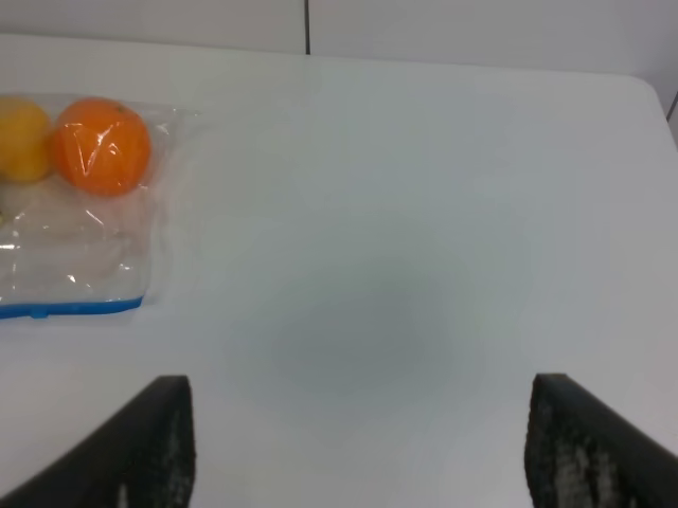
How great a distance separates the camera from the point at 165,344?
1.431 ft

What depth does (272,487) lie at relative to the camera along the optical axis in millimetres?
376

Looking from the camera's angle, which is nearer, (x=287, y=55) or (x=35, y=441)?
(x=35, y=441)

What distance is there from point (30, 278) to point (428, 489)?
312mm

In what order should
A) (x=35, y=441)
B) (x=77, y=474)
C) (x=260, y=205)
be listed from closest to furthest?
(x=77, y=474) → (x=35, y=441) → (x=260, y=205)

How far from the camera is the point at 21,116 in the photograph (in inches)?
19.50

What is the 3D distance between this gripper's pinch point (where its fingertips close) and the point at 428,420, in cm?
30.0

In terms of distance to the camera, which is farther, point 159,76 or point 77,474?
point 159,76

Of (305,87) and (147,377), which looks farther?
(305,87)

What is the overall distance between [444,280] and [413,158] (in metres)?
0.136

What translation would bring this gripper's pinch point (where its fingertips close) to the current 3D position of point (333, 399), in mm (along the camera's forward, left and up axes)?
(293, 8, -63)

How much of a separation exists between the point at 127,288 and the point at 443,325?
0.228m

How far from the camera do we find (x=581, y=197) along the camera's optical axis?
0.544 meters

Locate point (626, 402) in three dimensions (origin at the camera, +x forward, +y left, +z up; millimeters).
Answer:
(421, -184, -96)

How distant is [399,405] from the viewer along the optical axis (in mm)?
412

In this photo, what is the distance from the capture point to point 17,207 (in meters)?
0.505

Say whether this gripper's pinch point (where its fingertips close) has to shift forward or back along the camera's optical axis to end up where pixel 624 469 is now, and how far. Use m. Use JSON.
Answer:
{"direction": "back", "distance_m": 0.035}

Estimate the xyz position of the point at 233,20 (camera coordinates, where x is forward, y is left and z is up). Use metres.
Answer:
(0.638, 0.105, 0.230)

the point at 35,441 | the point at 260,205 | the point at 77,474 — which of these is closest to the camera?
the point at 77,474

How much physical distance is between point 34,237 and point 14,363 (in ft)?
0.357

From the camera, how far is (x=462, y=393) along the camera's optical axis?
1.378 ft

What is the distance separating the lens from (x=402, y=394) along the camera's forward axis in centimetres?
41.8

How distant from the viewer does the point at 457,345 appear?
44.3 cm

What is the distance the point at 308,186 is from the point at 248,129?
0.299 ft

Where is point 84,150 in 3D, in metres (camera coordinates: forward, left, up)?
(0.483, 0.191, 0.078)

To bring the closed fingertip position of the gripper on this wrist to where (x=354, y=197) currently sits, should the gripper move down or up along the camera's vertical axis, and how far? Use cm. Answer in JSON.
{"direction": "up", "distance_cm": 7.8}

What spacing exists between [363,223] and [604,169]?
22.4cm
